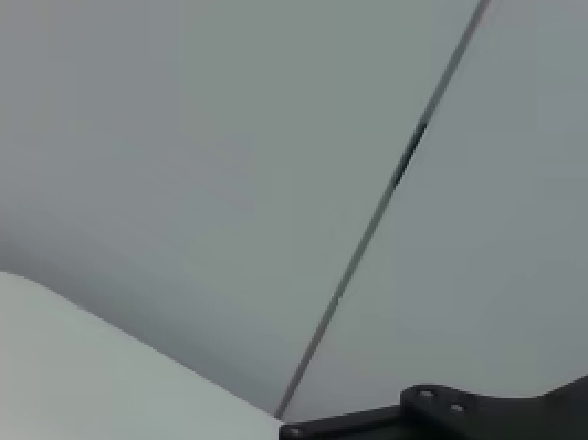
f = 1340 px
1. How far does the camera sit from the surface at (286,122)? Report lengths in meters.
0.843
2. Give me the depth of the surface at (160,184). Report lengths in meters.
0.866
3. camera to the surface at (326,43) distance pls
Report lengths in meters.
0.835
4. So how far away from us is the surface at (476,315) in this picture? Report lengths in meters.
0.811
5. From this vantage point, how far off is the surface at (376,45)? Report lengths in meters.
0.827
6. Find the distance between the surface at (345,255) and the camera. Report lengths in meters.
0.833
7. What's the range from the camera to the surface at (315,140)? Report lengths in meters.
0.838
